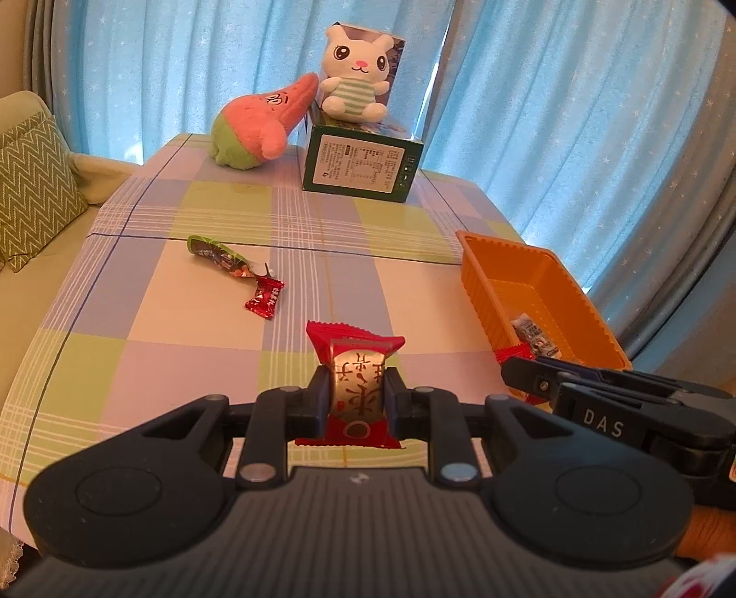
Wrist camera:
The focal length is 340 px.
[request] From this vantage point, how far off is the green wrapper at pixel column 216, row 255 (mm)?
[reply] 392 millimetres.
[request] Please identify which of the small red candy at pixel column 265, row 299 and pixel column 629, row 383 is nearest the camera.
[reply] Pixel column 629, row 383.
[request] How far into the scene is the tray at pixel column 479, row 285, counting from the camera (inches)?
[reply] 17.4 inches.
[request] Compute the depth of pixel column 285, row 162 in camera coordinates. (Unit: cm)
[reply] 68.3 centimetres.
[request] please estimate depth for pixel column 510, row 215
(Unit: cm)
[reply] 96.9 centimetres.
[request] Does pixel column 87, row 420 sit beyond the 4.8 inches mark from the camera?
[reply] Yep.
